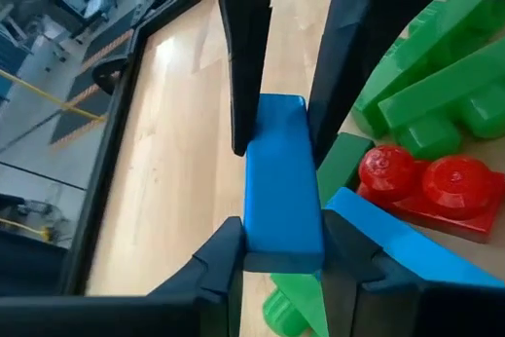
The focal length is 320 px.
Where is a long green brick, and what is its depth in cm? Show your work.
Location: (471, 95)
Edge pixels: (462, 58), (502, 135)
Size in the image = sqrt((502 - 462)^2 + (135 - 58)^2) = 87 px
Physical size: about 4.5 cm
Distance = focal length * physical size / size in the image = 320 * 4.5 / 87 = 16.6 cm
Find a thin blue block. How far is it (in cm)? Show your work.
Location: (281, 203)
Edge pixels: (245, 184), (316, 184)
Size in the image = 316 - 245 = 71 px
Physical size: about 2.3 cm
Distance = focal length * physical size / size in the image = 320 * 2.3 / 71 = 10.4 cm
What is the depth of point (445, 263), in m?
0.13
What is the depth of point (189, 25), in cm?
44.2
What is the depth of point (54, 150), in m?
3.00
